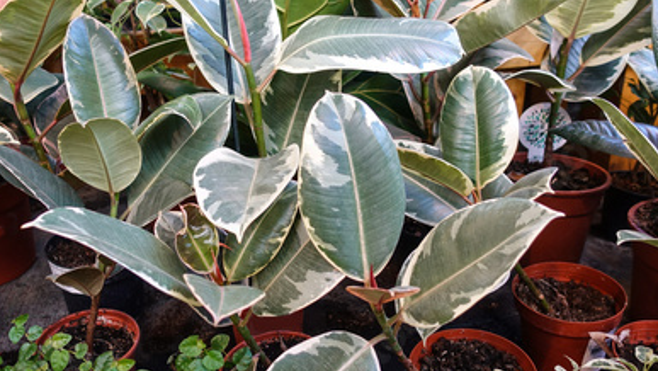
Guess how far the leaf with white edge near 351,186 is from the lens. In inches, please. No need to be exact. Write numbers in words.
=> Nineteen inches
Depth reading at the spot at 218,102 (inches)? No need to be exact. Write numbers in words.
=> Twenty-three inches
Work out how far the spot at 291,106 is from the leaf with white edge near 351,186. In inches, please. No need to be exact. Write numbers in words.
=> Seven inches
